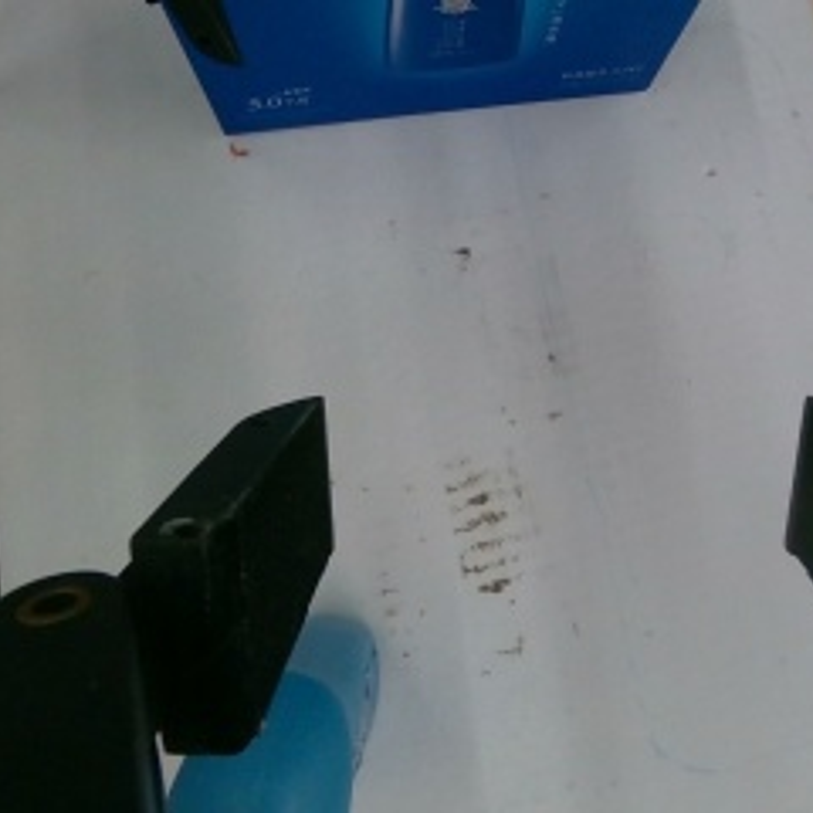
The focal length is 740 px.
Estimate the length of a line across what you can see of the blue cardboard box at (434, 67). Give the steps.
Real size ≈ 24.2 cm
Edges: (194, 67), (658, 67)
Apparent size = 658 - 194 = 464 px
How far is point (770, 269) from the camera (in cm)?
42.5
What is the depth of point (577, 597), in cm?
38.4
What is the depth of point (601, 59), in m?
0.392
